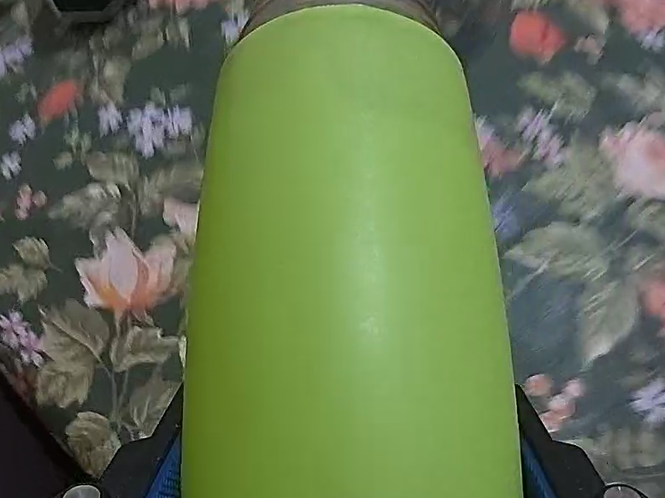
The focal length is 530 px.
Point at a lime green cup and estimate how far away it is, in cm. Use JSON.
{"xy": [351, 314], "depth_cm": 7.3}
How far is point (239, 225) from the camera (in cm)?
8.4
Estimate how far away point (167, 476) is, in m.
0.084
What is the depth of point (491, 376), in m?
0.077
